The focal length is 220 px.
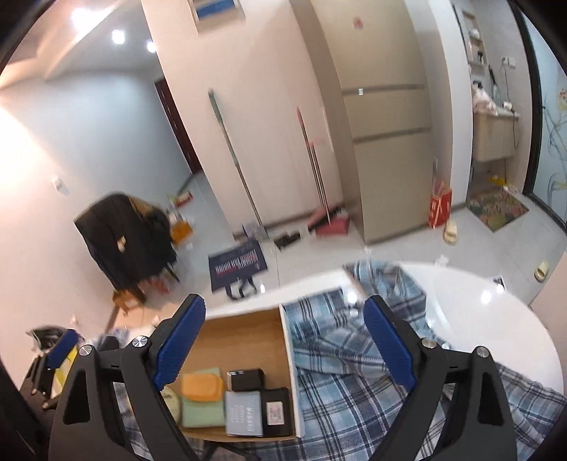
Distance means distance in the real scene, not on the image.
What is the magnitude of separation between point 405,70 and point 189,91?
1.292m

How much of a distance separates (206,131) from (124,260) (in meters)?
1.031

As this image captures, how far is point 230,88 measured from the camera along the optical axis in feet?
3.729

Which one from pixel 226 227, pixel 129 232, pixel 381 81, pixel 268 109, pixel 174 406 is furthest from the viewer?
pixel 226 227

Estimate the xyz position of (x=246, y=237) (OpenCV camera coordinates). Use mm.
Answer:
(-300, 4, 1806)

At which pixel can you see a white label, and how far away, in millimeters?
[276, 413], 196 millimeters

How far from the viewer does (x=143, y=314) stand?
142.0cm

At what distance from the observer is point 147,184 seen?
251.8 centimetres

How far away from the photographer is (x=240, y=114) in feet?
4.090

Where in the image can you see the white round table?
(496,319)

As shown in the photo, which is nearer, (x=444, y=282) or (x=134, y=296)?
(x=444, y=282)

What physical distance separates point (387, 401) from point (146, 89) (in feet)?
14.495

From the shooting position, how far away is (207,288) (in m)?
1.476

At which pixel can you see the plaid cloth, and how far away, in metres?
(354, 355), 0.223 metres

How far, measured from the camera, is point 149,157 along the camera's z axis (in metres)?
2.627

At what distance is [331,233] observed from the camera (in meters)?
1.529

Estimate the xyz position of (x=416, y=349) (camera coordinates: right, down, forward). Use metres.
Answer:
(0.051, 0.043, 0.064)

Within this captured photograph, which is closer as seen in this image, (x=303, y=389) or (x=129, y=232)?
(x=303, y=389)

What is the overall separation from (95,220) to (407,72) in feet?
6.412

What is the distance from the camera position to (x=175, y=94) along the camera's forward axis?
1.102 m
